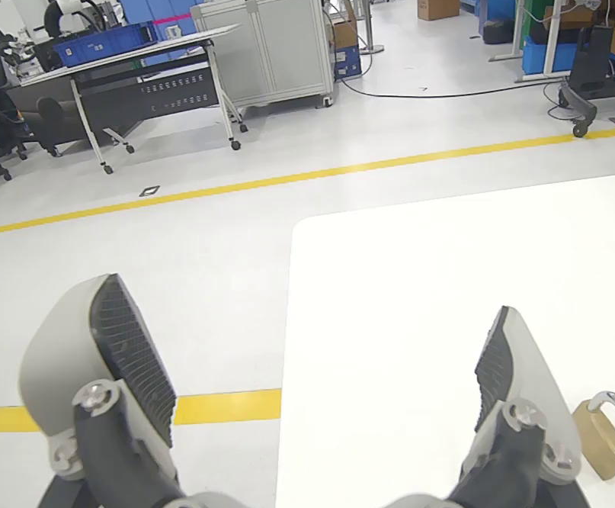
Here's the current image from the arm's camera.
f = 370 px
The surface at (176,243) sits 1.85 meters from the camera.
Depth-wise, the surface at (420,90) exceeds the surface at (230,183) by 0.67 meters.
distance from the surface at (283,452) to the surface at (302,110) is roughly 3.03 meters
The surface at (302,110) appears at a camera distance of 3.01 meters.
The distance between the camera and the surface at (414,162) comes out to 2.05 meters.
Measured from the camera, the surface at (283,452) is 0.27 meters away.
